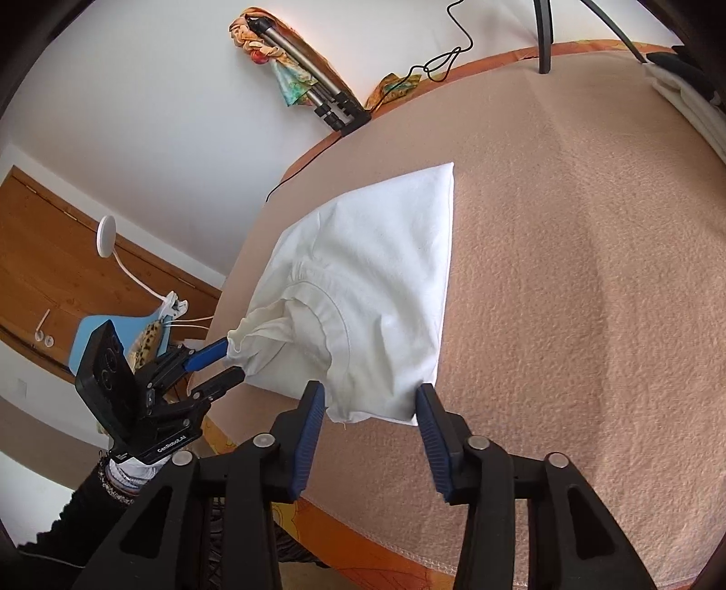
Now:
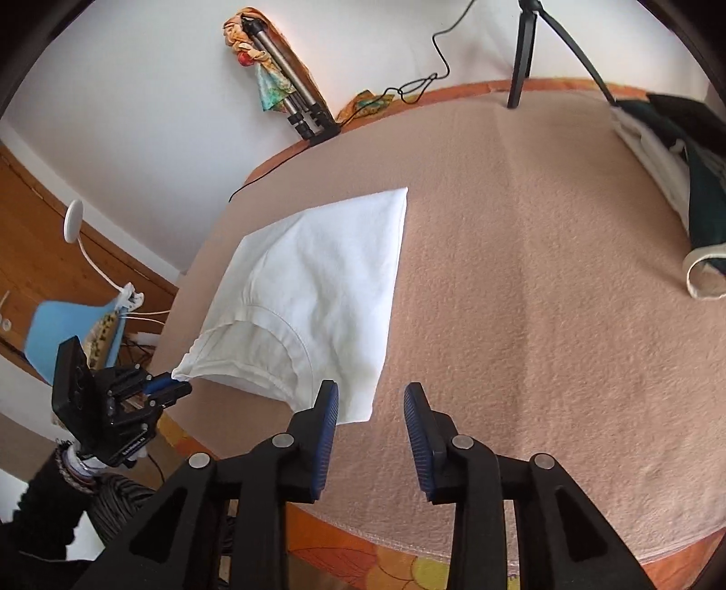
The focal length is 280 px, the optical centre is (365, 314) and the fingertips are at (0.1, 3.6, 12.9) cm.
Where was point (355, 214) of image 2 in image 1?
[398, 193]
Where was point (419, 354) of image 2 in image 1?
[485, 347]
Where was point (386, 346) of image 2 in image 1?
[443, 339]
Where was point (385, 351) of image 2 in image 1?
[442, 345]
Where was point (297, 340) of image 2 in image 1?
[343, 335]
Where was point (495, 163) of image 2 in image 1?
[541, 128]
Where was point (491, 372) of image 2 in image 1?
[569, 365]
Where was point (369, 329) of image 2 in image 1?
[420, 319]
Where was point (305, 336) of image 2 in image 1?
[350, 333]
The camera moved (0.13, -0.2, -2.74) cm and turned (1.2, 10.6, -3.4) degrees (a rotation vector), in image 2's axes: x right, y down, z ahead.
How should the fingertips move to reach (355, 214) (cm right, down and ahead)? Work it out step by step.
Match in image 1: (398, 193)
Lens distortion: too large to triangulate
Depth ≈ 24.2 cm
Right of the camera ≈ -0.9 cm
Down from the camera ≈ -9.1 cm
Offset = (right, down, depth) − fingertips = (-0.9, -9.1, 24.2) − (0.1, 3.6, 12.9) = (-1.0, -12.7, 11.3) cm
Between the fingers? no
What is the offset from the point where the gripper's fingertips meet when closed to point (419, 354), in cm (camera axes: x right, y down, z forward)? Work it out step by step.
Match in image 1: (485, 347)
Lens distortion: small
Corrected for the turn = (485, 347) rotated by (-1.2, -10.6, 3.4) degrees = (426, 356)
Shift in x = 426 − 419 = 7 px, too small to triangulate
Depth ≈ 17.2 cm
Right of the camera = (x − centre x) × depth / focal length = (419 − 365) × 17.2 / 280 = 3.3 cm
Down from the camera = (y − centre y) × depth / focal length = (354 − 314) × 17.2 / 280 = 2.5 cm
Offset = (right, down, depth) − fingertips = (3.3, 2.5, 17.2) − (0.1, 3.6, 12.9) = (3.2, -1.1, 4.3) cm
Between the fingers? no
